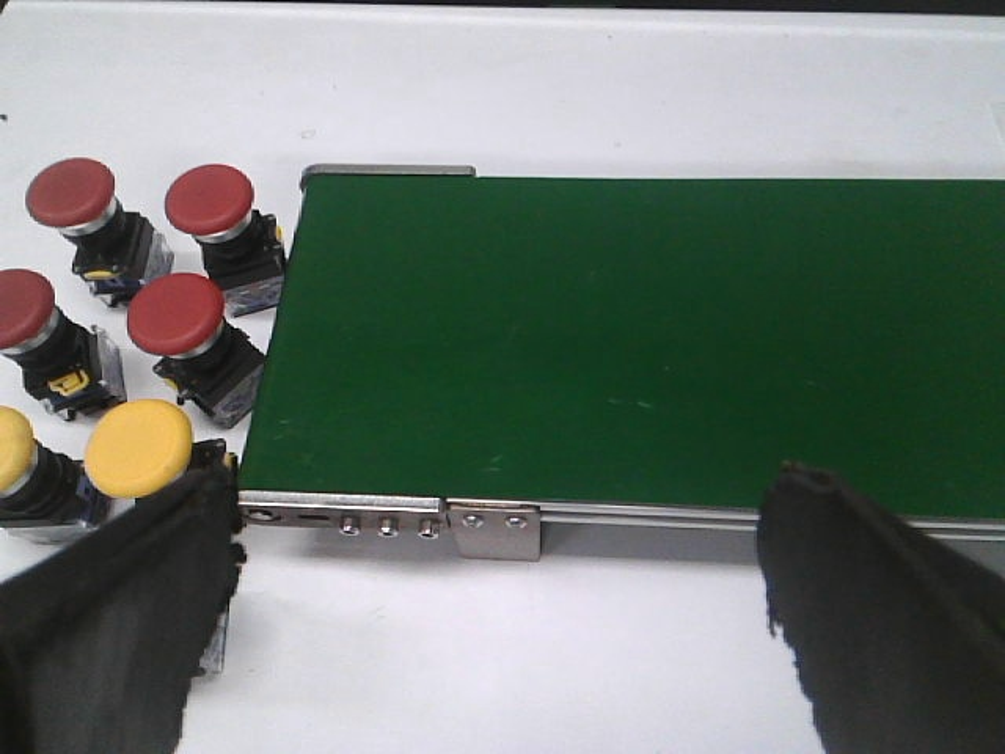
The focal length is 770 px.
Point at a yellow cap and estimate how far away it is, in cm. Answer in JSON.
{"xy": [142, 440], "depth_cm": 28.0}
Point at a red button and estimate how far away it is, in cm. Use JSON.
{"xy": [176, 313], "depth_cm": 30.6}
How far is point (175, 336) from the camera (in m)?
0.301
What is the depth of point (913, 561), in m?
0.076
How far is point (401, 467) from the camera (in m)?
0.277
